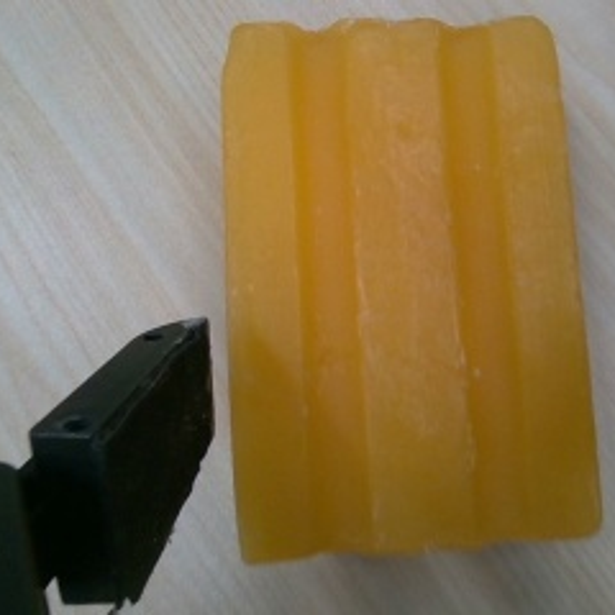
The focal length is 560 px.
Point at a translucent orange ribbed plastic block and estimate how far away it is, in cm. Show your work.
Pixel: (411, 393)
Endpoints: (229, 294), (577, 273)
Size in pixels = √((577 − 229)² + (294 − 273)²) = 349 px
Physical size ≈ 6.8 cm
Depth = focal length × physical size / size in pixels = 560 × 6.8 / 349 = 10.9 cm
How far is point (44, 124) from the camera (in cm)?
13.8
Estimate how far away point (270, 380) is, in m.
0.106
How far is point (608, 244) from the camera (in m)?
0.141
